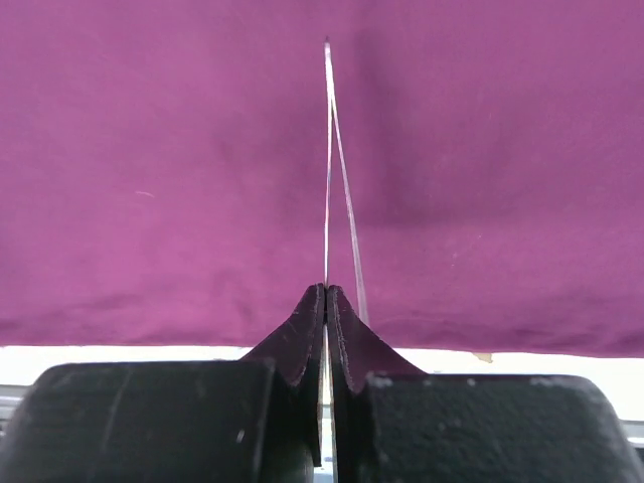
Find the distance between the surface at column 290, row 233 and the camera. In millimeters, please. Around 173 mm.
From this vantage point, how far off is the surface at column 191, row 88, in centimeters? It's about 13.7 cm away.
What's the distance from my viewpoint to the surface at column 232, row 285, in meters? Somewhere near 0.198 m.
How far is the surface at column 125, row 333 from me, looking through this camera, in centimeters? Approximately 23.6 cm.
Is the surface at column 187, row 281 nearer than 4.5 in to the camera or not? Nope
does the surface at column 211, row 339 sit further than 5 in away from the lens Yep
